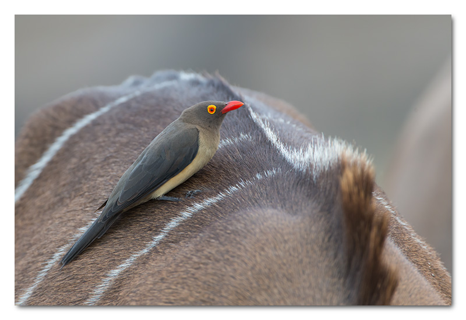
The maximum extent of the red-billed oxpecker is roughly 190 mm.
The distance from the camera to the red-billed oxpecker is 581 mm.
